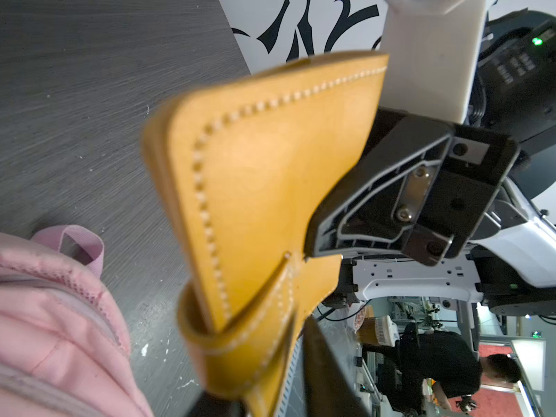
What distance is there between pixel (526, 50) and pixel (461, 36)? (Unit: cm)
8.7 centimeters
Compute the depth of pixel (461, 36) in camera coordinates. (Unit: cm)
9.2 centimeters
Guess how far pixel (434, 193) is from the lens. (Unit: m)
0.116 meters
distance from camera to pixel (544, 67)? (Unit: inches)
5.1 inches
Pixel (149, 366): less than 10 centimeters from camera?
no
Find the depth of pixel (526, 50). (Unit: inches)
5.3 inches
